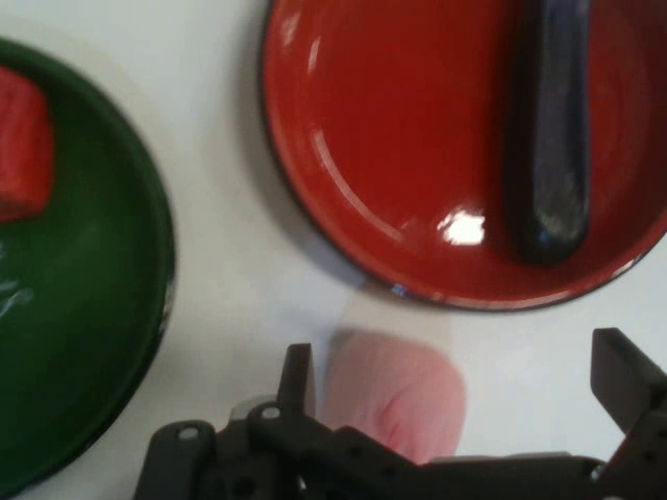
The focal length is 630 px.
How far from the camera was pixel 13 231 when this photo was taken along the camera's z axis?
32.5 cm

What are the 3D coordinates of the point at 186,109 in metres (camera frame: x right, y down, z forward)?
(-0.081, -0.076, 0.347)

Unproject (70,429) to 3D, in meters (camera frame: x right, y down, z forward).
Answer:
(-0.126, 0.087, 0.305)

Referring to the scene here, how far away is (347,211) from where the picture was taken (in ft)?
1.121

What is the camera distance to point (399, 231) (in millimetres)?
348

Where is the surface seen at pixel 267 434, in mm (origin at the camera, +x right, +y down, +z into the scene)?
(-13, 36, 122)

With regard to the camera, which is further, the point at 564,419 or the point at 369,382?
the point at 564,419

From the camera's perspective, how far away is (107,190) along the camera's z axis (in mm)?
331

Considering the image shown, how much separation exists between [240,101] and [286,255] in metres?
0.090

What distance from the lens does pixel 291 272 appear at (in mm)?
345

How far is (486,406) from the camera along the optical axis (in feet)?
1.145

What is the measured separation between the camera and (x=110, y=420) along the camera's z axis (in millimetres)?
305

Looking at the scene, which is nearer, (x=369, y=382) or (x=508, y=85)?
(x=369, y=382)

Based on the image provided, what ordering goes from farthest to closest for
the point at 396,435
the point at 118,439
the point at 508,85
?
the point at 508,85
the point at 118,439
the point at 396,435

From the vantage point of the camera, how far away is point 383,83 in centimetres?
35.8

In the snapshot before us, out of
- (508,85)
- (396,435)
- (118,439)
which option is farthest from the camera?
(508,85)

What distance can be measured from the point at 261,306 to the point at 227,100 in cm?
11.6

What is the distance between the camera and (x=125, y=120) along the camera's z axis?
1.042 feet

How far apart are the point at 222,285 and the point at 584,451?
220mm

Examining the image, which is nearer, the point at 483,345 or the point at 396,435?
the point at 396,435

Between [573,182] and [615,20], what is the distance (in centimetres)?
11.8

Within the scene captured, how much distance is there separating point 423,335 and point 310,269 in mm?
73

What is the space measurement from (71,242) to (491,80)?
0.248 metres
